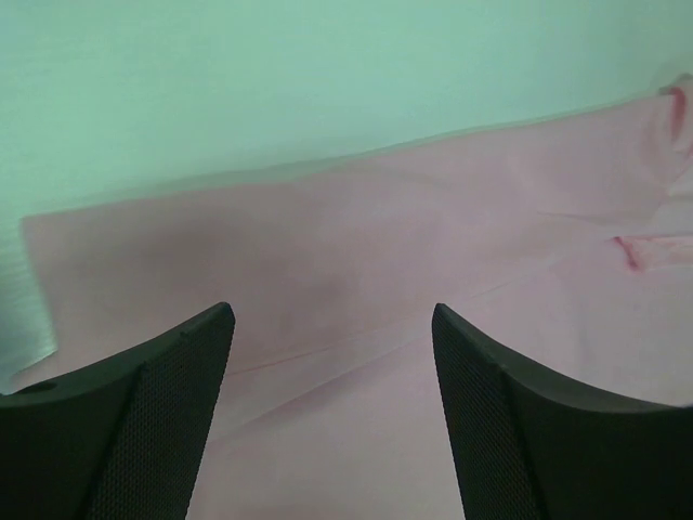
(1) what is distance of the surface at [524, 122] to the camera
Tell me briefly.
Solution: It's roughly 311 mm from the lens.
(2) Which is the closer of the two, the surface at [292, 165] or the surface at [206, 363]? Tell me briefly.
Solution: The surface at [206, 363] is closer.
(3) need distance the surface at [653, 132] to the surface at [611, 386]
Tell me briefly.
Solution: They're about 224 mm apart.
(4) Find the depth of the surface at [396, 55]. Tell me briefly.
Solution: The camera is 270 mm from the surface at [396, 55].
